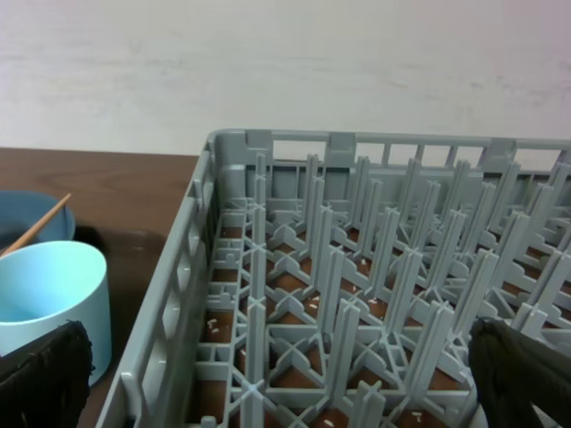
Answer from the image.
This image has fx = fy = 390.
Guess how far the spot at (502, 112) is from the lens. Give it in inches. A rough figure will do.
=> About 22 in
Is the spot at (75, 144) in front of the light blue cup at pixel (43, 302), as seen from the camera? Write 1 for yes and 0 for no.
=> 0
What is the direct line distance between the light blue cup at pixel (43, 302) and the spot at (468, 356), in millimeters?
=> About 271 mm
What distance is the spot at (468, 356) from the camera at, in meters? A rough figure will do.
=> About 0.09 m
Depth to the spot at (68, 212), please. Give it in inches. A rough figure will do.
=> About 14 in
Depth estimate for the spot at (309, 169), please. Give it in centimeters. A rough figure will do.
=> About 42 cm
